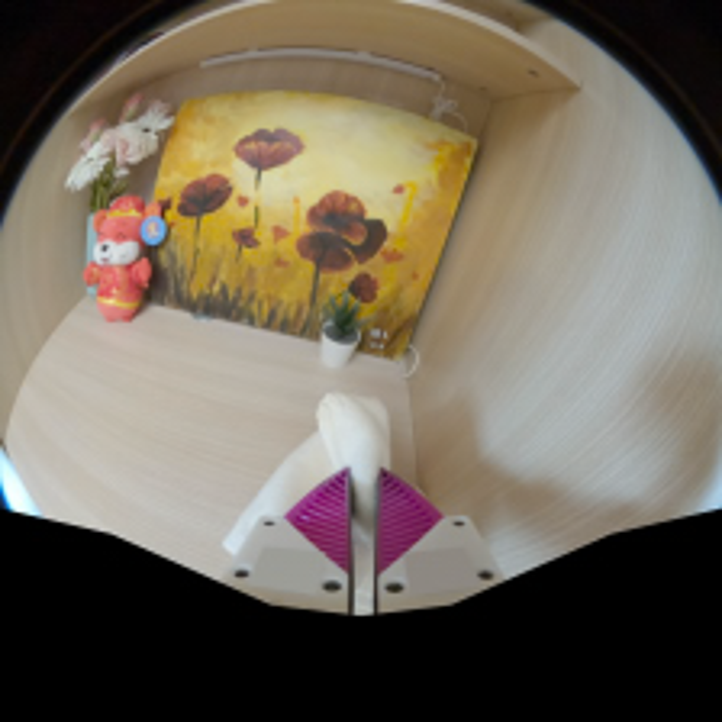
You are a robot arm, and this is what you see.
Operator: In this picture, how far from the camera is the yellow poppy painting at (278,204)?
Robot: around 34.4 centimetres
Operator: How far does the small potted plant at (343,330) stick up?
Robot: around 9.3 centimetres
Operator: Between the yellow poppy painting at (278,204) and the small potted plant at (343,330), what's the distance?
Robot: around 21.0 centimetres
